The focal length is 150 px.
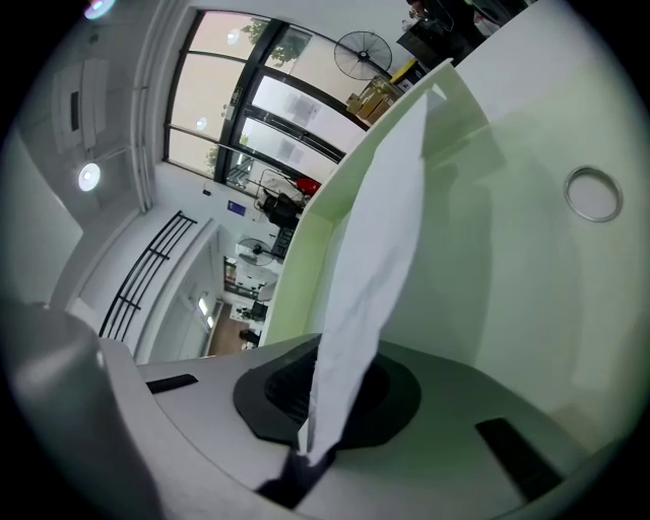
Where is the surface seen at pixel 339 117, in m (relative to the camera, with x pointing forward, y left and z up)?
(2.140, -0.130, 2.514)

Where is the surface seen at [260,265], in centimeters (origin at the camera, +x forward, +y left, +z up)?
(395.9, 196.2, -17.9)

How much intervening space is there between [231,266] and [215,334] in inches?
121.29

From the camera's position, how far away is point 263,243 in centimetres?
399.5

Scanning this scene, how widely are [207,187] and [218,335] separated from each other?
5.71 metres

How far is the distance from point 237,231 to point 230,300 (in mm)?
3773

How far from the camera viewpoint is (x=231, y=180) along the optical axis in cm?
299.5

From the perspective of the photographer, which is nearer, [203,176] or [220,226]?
[203,176]

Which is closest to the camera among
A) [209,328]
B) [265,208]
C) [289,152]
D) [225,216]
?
[265,208]

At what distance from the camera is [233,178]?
2.96 m

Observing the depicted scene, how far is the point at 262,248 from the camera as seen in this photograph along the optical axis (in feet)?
10.01

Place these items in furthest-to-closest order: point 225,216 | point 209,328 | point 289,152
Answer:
point 209,328, point 225,216, point 289,152

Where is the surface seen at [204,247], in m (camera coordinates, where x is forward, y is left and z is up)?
(3.074, 3.087, 0.284)

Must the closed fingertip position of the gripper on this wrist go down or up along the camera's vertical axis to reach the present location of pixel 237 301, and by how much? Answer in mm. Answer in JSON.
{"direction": "down", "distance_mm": 1738}

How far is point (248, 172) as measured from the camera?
2884 mm

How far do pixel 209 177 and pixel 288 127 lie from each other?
89.66 inches

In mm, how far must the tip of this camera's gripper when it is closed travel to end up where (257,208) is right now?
3747

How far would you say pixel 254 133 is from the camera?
229.7 cm

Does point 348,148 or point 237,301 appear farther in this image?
point 237,301

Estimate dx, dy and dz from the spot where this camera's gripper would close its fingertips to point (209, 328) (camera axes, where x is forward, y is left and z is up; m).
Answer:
(4.943, 5.090, -2.841)

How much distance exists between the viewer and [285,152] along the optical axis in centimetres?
263.5

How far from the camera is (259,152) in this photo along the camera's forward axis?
8.538 feet

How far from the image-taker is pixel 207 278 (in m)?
4.16

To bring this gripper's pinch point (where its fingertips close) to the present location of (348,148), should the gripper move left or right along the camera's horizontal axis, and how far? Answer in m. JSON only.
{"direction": "right", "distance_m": 0.325}

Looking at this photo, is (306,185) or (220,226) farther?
(220,226)

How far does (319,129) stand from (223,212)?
2.90 metres

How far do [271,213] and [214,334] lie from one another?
6248mm
